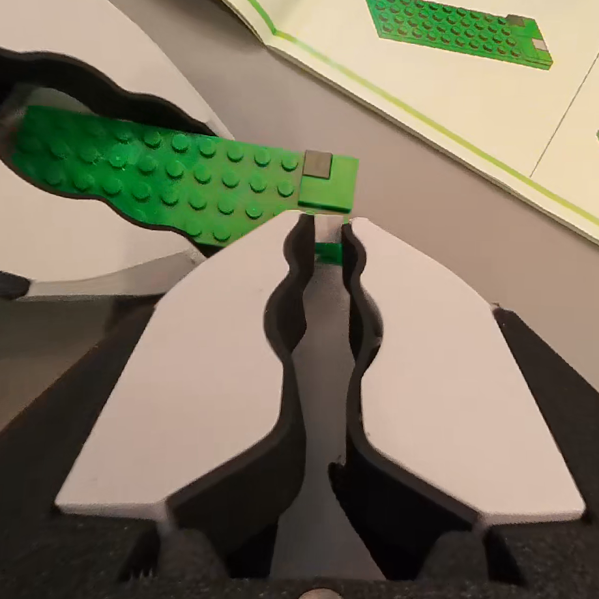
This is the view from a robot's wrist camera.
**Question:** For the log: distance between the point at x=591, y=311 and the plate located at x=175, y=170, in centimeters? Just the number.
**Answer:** 14.0

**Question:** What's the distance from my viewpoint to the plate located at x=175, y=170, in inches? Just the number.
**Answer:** 5.9

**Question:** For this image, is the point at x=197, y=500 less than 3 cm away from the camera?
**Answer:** no

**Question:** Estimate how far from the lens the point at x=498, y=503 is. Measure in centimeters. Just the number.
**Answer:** 6.5

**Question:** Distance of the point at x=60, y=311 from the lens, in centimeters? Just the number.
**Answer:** 17.0

